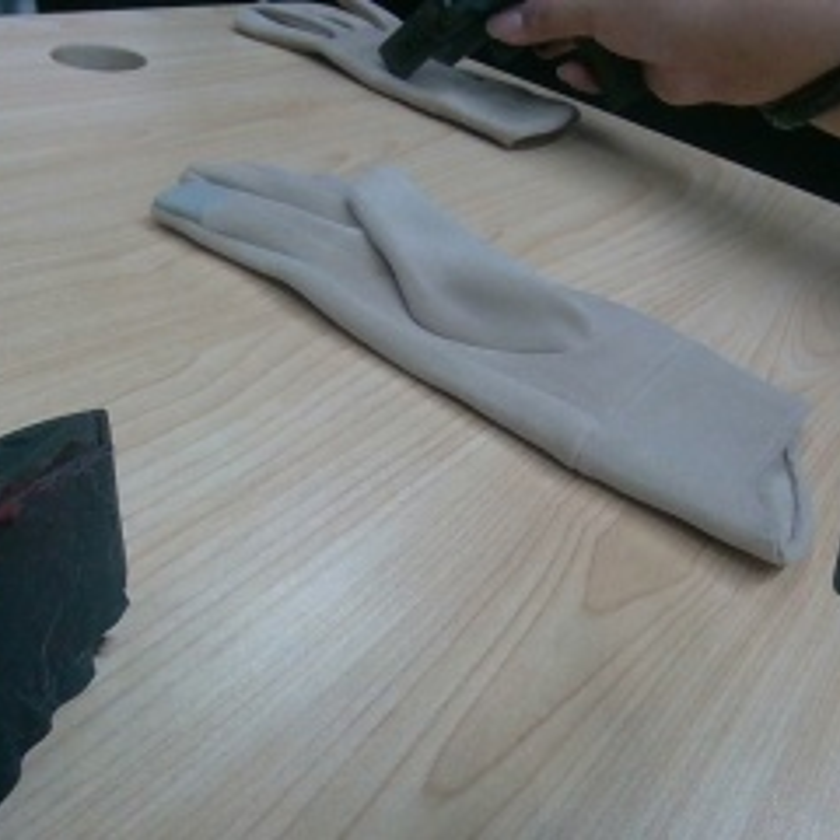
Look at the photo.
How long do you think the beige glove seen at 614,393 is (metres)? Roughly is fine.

0.24

